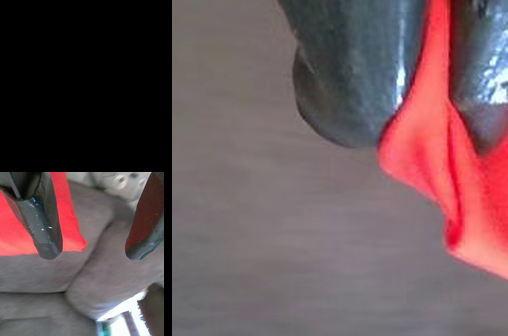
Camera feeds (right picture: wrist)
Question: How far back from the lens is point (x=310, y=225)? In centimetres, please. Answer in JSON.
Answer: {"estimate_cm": 37.6}

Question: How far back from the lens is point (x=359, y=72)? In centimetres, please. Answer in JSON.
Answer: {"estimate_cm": 6.4}

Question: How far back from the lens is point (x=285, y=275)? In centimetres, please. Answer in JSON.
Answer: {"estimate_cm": 39.7}

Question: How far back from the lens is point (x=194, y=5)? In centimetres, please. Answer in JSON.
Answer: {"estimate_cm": 29.8}

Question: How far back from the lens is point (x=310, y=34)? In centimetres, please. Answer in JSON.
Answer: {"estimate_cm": 6.4}

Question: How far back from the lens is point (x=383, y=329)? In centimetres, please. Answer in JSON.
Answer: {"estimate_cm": 44.9}

